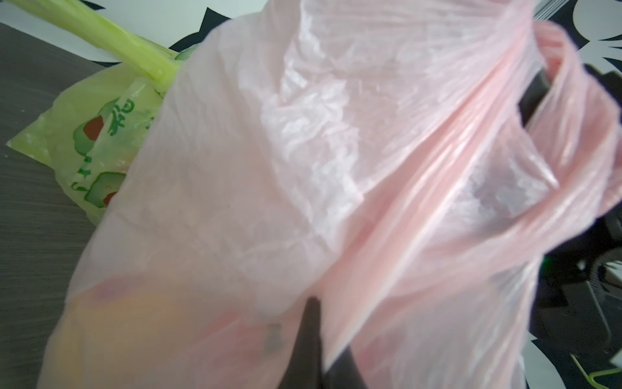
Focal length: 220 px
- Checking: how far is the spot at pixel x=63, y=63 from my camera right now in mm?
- 338 mm.
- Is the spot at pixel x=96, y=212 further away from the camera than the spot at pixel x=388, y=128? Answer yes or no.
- Yes.
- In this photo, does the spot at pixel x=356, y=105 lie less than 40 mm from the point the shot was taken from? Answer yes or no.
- No.
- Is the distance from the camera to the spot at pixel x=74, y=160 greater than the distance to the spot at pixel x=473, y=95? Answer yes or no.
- Yes.
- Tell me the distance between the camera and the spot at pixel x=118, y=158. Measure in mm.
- 167 mm.
